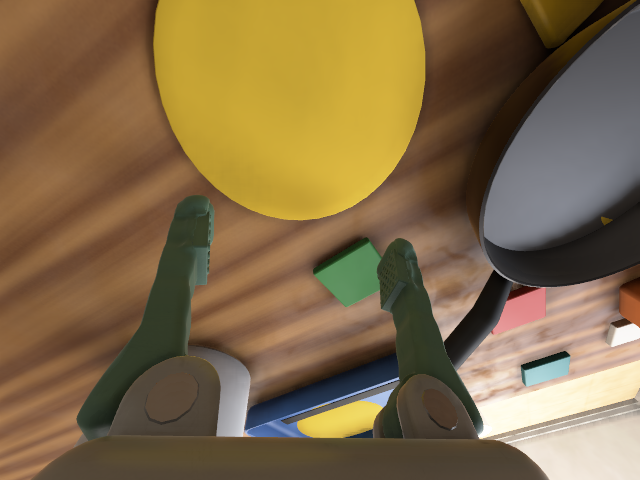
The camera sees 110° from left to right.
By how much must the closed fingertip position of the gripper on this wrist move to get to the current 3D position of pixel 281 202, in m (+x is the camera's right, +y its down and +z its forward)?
(-0.017, -0.025, 0.019)

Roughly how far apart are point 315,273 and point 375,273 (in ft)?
0.167

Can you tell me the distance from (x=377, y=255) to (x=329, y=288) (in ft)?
0.166

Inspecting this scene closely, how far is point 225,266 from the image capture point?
0.185 meters

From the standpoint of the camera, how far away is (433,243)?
7.45 inches

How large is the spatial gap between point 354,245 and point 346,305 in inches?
2.51

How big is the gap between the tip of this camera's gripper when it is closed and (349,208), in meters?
0.049

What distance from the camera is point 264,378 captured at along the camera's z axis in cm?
28.1

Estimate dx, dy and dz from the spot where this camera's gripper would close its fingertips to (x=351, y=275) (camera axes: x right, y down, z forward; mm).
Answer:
(36, 31, 55)

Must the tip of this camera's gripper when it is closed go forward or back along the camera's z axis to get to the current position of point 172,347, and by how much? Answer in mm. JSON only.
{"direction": "back", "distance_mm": 79}

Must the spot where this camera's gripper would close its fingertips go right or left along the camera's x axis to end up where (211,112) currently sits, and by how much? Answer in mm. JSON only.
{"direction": "left", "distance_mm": 50}

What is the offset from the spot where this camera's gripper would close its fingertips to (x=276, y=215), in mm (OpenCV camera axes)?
(-22, -17, 25)

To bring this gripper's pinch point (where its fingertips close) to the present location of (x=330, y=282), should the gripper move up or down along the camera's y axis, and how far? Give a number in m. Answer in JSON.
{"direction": "down", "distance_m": 0.037}

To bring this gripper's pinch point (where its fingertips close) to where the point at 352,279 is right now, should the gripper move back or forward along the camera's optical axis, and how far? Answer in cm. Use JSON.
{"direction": "forward", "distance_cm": 5.8}

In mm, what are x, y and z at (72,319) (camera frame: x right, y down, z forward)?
(-223, 72, 204)

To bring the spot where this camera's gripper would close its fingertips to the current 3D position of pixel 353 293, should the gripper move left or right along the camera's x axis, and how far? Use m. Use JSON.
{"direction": "right", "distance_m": 0.039}

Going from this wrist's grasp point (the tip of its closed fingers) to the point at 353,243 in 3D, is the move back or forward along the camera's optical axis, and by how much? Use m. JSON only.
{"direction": "forward", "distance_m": 0.048}

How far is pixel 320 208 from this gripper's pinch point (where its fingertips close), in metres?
0.033

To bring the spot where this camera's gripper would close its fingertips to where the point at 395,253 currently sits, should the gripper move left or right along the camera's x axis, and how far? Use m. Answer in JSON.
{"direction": "right", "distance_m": 0.052}

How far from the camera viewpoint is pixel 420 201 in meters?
0.168
